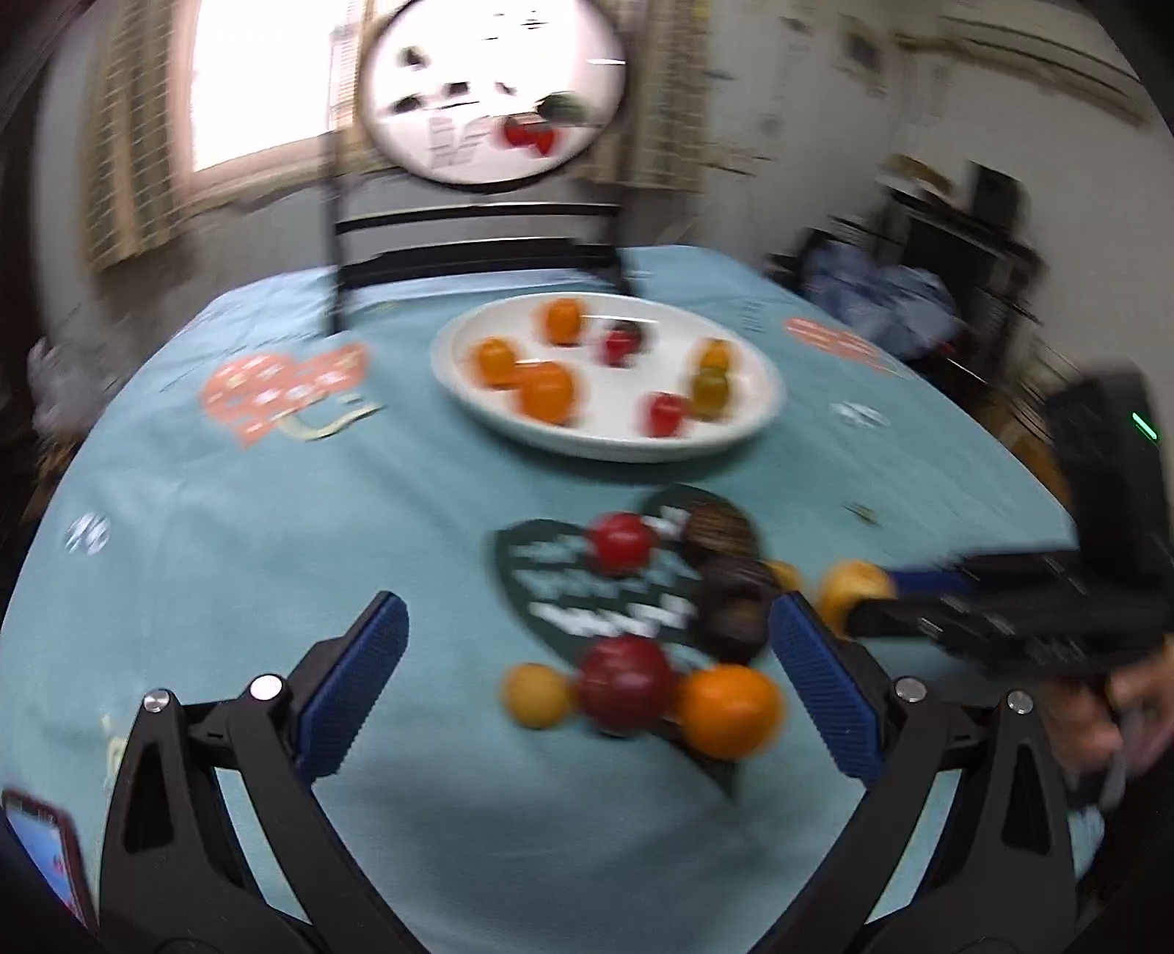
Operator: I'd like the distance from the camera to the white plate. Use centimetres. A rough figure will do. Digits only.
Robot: 34
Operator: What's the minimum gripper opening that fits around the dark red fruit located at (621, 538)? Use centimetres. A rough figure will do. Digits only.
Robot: 3
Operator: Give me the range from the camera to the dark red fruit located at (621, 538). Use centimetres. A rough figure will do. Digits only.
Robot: 20
